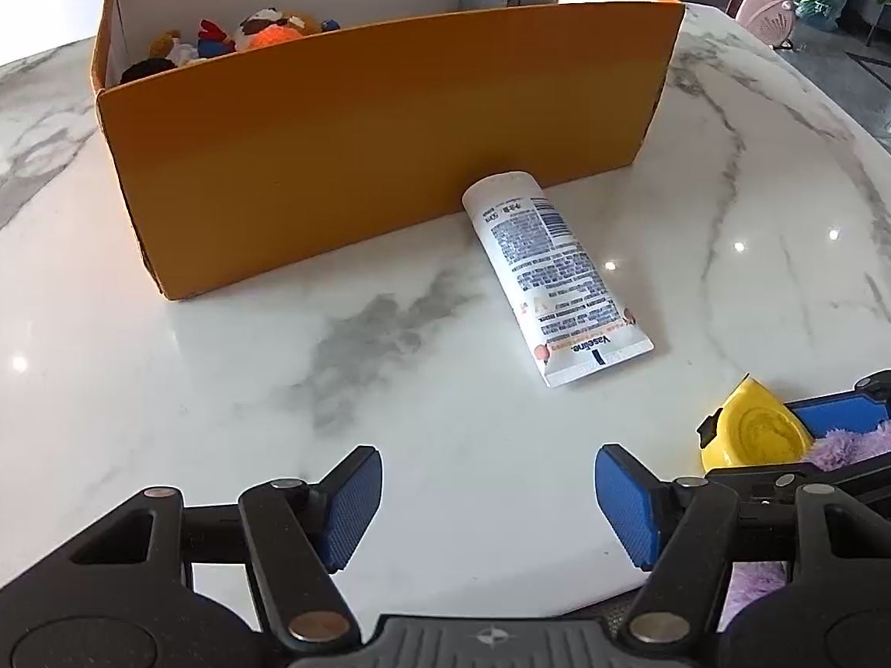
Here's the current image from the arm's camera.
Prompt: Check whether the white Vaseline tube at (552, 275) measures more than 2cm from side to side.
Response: yes

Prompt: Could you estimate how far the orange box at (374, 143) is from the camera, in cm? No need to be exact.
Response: 24cm

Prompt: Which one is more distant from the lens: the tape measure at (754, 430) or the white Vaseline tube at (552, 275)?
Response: the white Vaseline tube

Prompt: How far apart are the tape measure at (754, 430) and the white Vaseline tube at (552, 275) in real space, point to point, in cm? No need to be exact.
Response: 11cm

